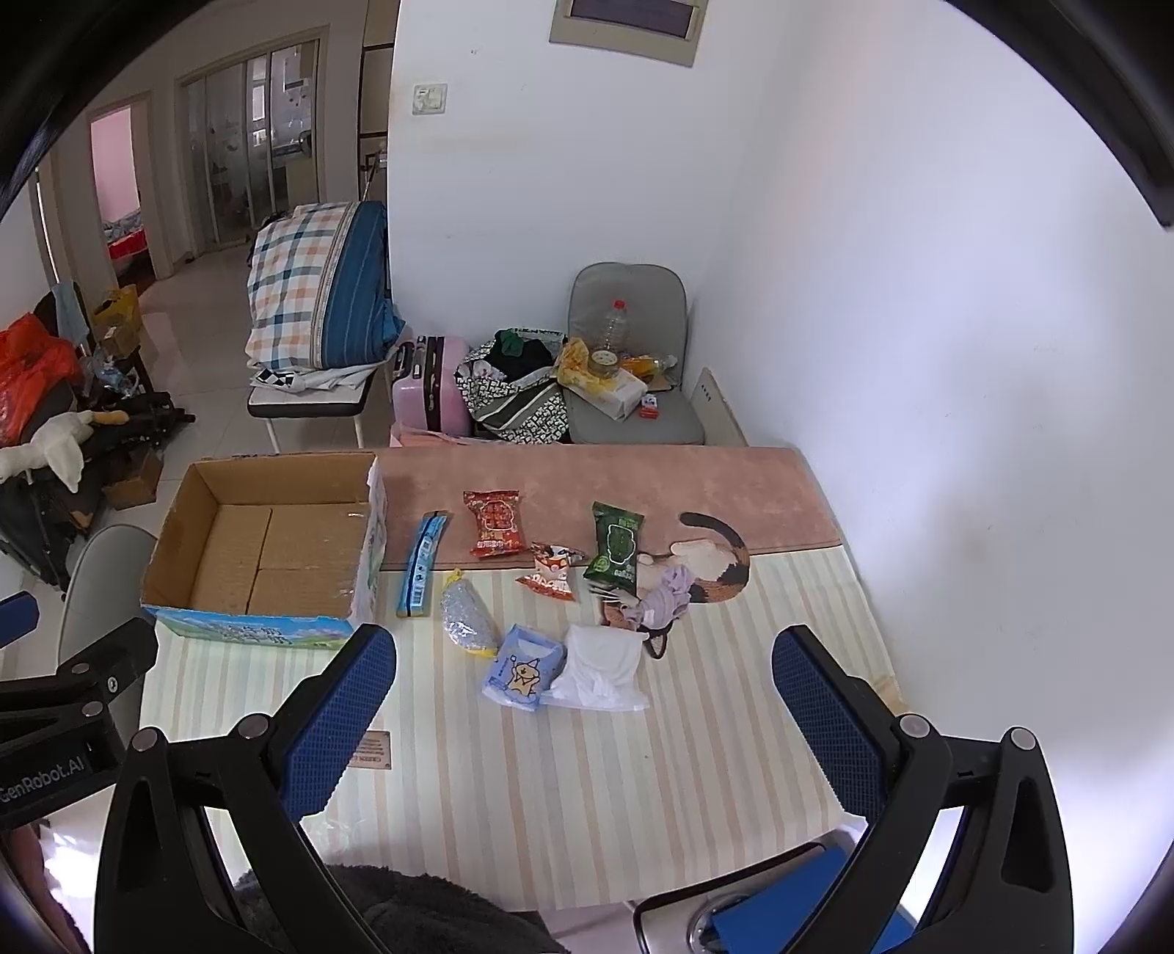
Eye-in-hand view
> How wide is the blue packet near (x=527, y=660) where the fingers would close on it?
71mm
> Estimate how far the cardboard box near (x=271, y=548) lies from the blue packet near (x=527, y=660) in the physical scene.
414mm
